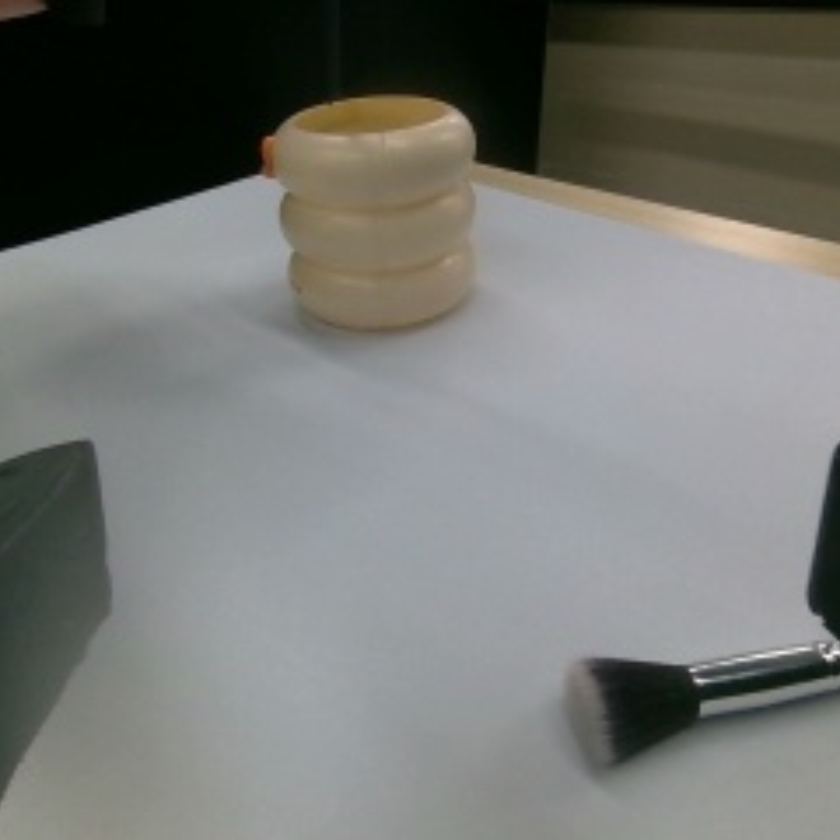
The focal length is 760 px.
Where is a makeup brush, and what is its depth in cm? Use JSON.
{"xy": [635, 701], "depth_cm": 18.7}
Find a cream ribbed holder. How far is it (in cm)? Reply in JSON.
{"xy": [369, 159], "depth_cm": 34.0}
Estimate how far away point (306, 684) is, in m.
0.22
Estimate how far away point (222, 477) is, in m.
0.30
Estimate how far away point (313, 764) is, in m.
0.20
